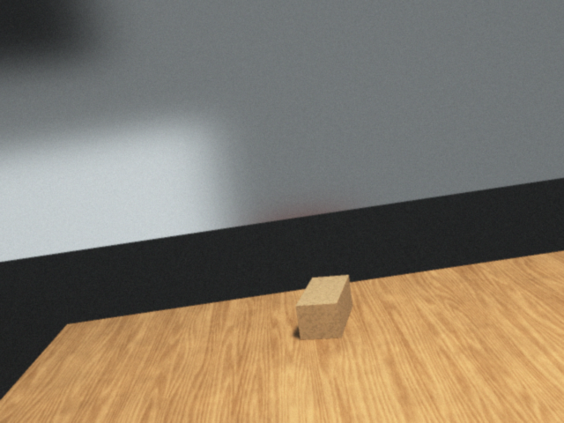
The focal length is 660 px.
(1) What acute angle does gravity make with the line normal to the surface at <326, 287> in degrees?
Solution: 0
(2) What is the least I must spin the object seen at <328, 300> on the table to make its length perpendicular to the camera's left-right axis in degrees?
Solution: 15
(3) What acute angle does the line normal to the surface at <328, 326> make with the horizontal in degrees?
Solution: 0
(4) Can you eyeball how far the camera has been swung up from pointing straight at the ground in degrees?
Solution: 80
